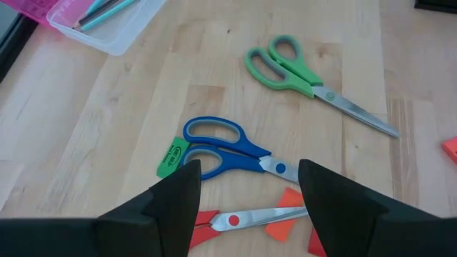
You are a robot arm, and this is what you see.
[request] Question for the scene: gripper goes 94 millimeters ahead in its facing direction — is the green eraser at column 172, row 158 still beyond it? Format: JSON
[reply] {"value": true}
[request] distance gripper fingertips→the red scissors at column 243, row 217 in millimeters? Roughly is fine. Format: JSON
[reply] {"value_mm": 131}
[request] How far do I need to slide sideways to line up with the green eraser at column 172, row 158 in millimeters? Roughly is fine. Format: JSON Count right as positive.
[reply] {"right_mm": -75}
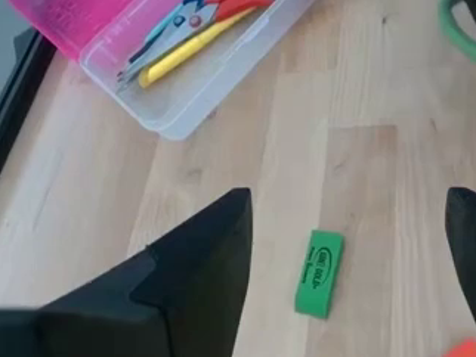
[request] Question for the scene: gripper goes 80 millimeters ahead in its facing direction — is the green eraser still beyond it? Format: JSON
[reply] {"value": true}
[request] How far do I need to slide sideways to line up with the green eraser in millimeters? Roughly is fine. Format: JSON Use signs: + is right.
[reply] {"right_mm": -4}
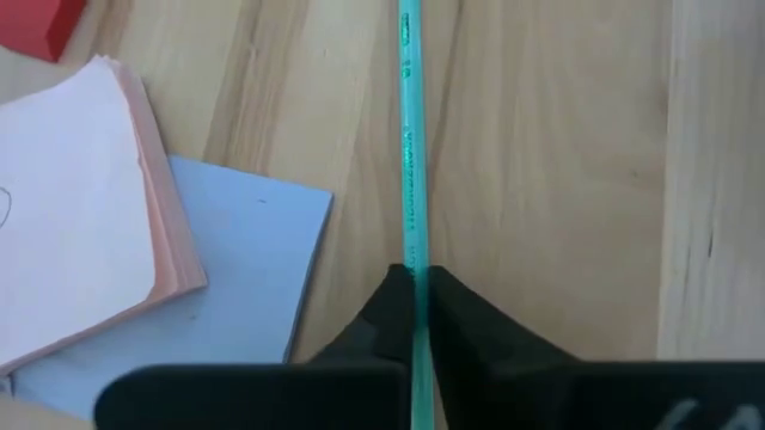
[request] How far do I need to slide sideways to line up with the teal pencil at column 410, row 179 in millimeters? Roughly is fine. Format: JSON Use signs: + is right.
[reply] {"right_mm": -3}
